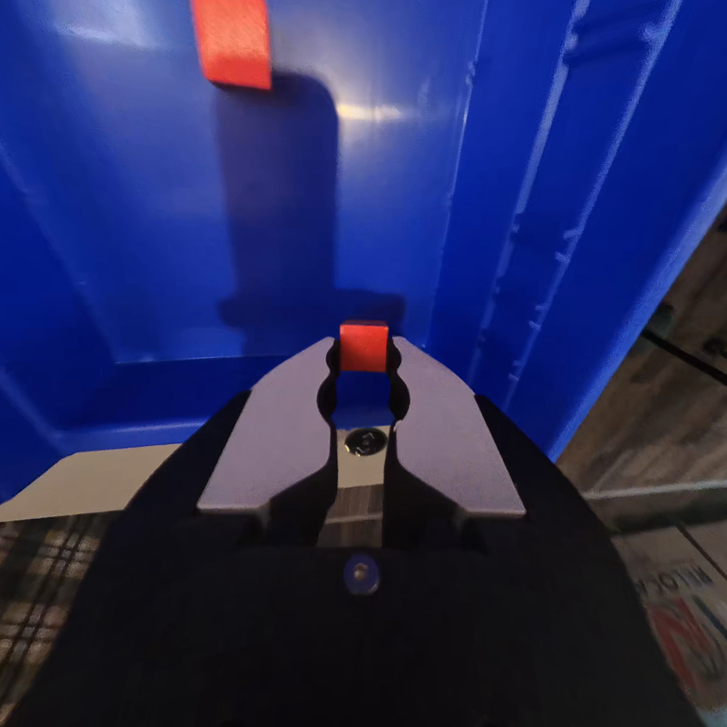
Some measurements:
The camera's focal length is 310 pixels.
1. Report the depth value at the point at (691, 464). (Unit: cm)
193.6cm
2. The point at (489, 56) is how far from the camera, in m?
0.113m
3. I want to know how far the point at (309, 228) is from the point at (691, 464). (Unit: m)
2.855m
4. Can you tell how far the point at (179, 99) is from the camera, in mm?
116mm
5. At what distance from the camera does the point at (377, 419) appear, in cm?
16.3cm
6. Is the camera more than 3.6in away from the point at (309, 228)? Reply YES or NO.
YES
